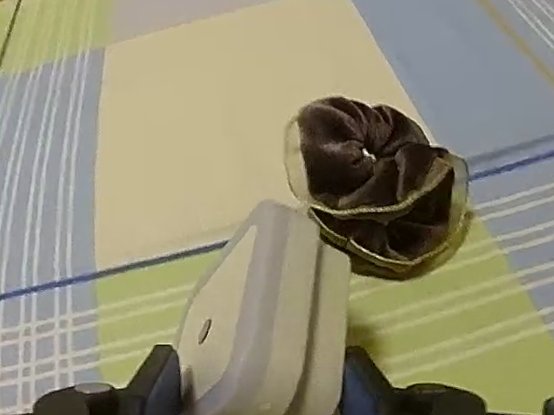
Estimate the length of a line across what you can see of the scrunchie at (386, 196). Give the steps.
Real size ≈ 7.3 cm
Edge pixels: (293, 119), (454, 247)
Size in pixels = √((454 - 293)² + (247 - 119)²) = 206 px
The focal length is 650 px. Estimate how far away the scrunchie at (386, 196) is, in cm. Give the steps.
Distance = focal length × real size / size in pixels = 650 × 7.3 / 206 = 23.0 cm
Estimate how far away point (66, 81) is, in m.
0.349
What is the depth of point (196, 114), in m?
0.306
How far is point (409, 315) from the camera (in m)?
0.210
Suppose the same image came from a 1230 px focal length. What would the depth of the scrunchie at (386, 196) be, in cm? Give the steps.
Distance = focal length × real size / size in pixels = 1230 × 7.3 / 206 = 43.6 cm
